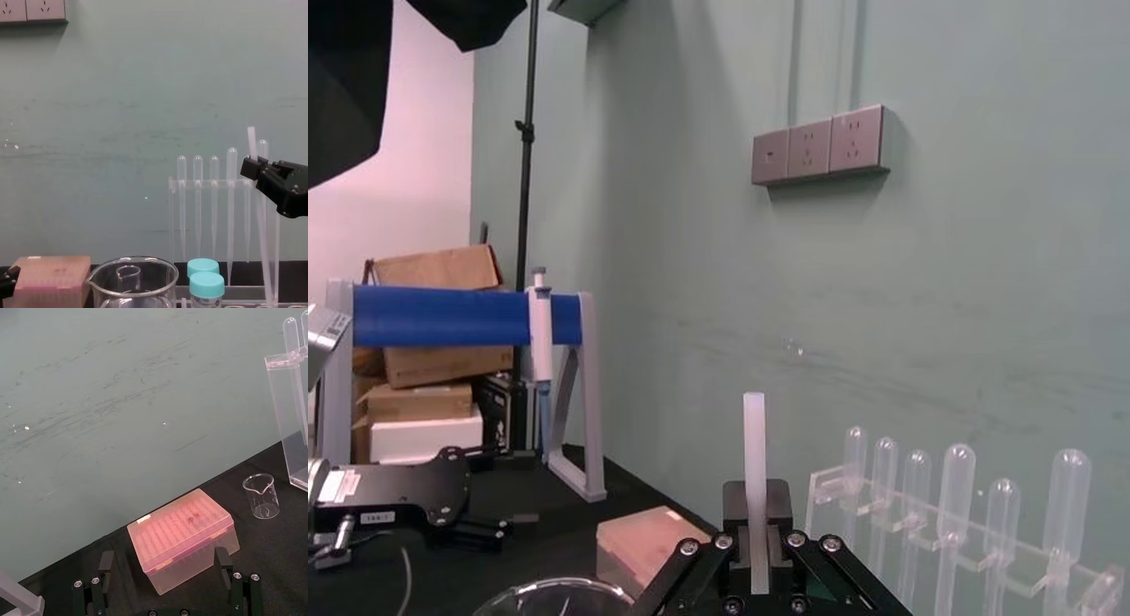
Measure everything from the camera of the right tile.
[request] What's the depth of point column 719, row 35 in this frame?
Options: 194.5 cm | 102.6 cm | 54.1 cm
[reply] 102.6 cm
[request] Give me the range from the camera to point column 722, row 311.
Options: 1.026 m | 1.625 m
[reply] 1.026 m
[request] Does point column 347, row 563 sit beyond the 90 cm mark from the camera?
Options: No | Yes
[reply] No
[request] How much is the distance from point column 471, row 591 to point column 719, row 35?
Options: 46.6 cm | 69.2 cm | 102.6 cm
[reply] 102.6 cm
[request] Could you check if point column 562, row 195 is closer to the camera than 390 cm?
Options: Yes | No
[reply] Yes
